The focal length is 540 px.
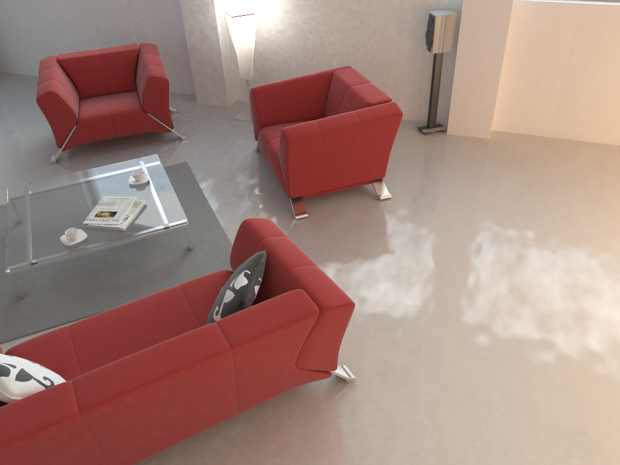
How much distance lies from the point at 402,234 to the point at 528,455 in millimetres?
1799

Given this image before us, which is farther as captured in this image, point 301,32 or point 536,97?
point 301,32

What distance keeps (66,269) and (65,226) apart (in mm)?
311

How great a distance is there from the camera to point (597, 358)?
296 cm

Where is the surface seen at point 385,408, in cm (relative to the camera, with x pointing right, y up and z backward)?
(39, -90, -276)

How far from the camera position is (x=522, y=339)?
3.09m

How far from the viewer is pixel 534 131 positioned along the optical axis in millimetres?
5108

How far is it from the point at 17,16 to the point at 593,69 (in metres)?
6.44

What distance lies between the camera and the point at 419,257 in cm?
373

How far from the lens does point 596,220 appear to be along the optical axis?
3.99 meters

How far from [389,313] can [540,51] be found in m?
2.94

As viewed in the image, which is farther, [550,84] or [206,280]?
[550,84]

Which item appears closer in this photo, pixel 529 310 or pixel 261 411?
pixel 261 411

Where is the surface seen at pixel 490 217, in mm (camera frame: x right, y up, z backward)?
(1370, 117, -4084)

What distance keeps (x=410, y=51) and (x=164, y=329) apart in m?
3.66

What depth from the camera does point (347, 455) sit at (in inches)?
101

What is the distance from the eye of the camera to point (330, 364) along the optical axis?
270 centimetres

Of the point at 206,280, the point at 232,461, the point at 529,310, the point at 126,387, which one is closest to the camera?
the point at 126,387

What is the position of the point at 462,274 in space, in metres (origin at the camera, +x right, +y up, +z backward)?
(1.02, -0.28, -3.57)

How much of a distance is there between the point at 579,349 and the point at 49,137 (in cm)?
515

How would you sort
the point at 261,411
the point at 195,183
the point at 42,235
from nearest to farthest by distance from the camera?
1. the point at 261,411
2. the point at 42,235
3. the point at 195,183

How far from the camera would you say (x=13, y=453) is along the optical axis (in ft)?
6.19

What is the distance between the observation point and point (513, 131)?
5.18 m
